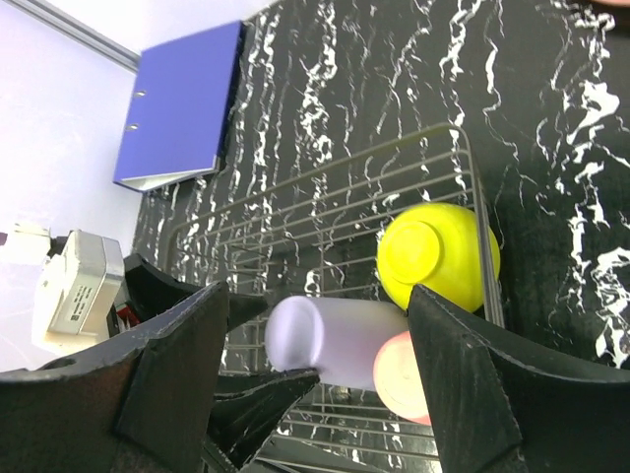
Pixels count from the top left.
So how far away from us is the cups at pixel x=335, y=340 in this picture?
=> It's about 0.28 m away.
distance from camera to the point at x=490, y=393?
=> I'd say 0.08 m.
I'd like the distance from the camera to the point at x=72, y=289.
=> About 0.17 m.
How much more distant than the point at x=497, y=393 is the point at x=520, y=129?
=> Roughly 0.29 m farther from the camera.
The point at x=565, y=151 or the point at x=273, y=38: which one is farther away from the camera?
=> The point at x=273, y=38 lies farther out.
